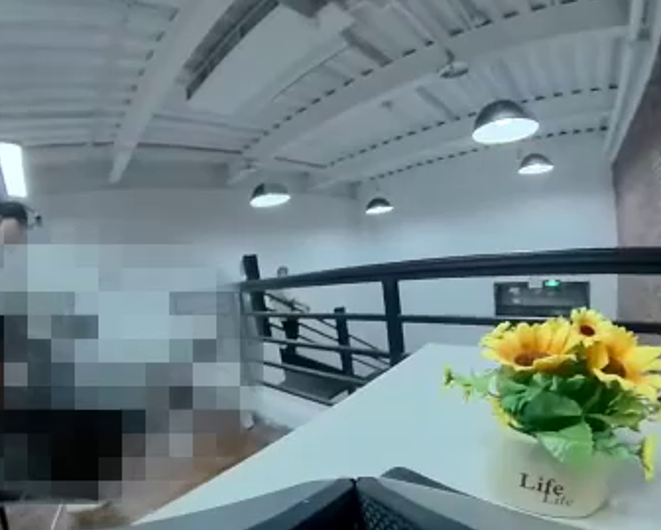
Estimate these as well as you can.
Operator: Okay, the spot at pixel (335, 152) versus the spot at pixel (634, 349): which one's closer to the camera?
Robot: The spot at pixel (634, 349) is nearer.
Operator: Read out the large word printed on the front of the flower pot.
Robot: Life
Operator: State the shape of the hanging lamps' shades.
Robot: The lamp shades are dome-shaped.
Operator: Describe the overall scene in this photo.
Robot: This is an indoor space with a high white ceiling, exposed beams and several hanging lamps. A pot of yellow flowers sits on a white surface in the foreground, with a dark railing and stairs behind it. Part of the left side is hidden by pixelation, and a person is partly visible at the left edge.
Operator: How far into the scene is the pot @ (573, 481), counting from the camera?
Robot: The camera is 15 centimeters from the pot @ (573, 481).
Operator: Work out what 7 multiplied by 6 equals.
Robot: 42
